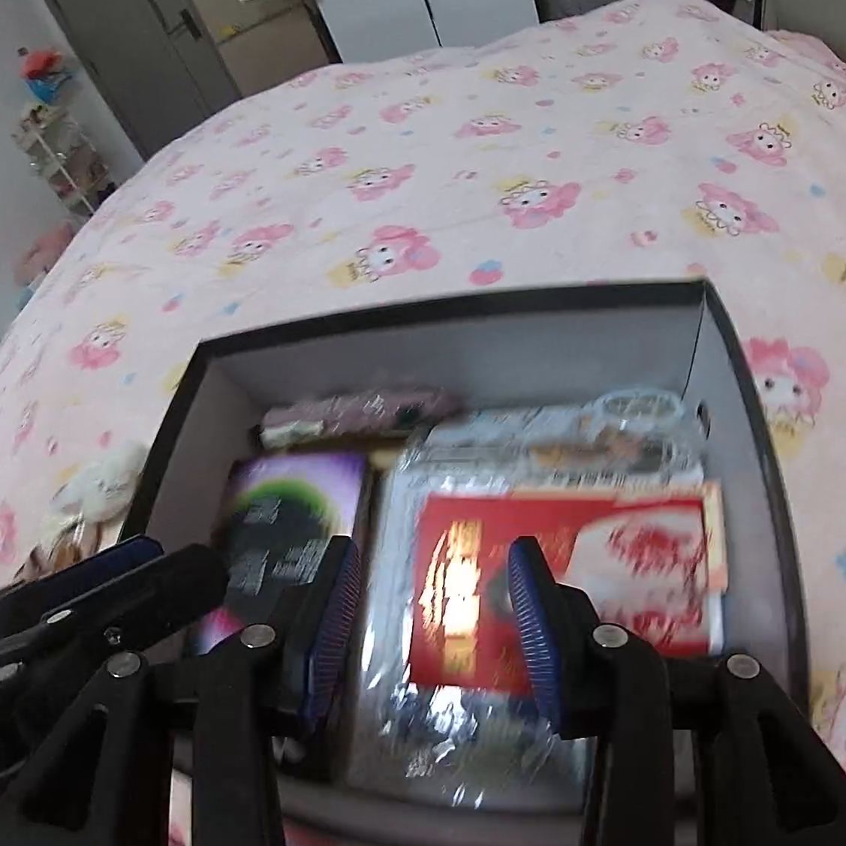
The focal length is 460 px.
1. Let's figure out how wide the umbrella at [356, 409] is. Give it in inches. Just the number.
1.2
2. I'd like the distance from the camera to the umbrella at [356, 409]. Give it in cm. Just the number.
26.7
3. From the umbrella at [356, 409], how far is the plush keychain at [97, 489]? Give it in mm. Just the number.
254
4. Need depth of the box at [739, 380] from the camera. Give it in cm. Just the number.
16.6
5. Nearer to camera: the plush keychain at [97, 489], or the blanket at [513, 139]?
plush keychain
